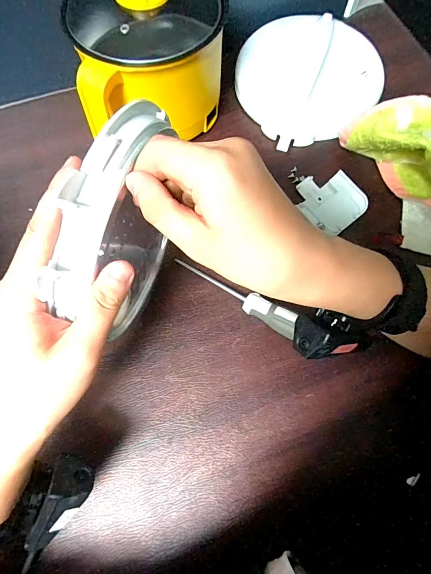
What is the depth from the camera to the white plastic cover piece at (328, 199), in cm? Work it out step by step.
Edges: (308, 176), (352, 224)
True span parallel to the image plane ≈ 7.9 cm
Apparent span = √((352 − 308)² + (224 − 176)²) = 65 px
Focal length ≈ 320 px
Distance = focal length × true span / apparent span = 320 × 7.9 / 65 = 38.9 cm
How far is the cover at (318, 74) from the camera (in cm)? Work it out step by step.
Edges: (234, 82), (384, 82)
True span parallel to the image plane ≈ 20.8 cm
Apparent span = 384 − 234 = 150 px
Distance = focal length × true span / apparent span = 320 × 20.8 / 150 = 44.4 cm
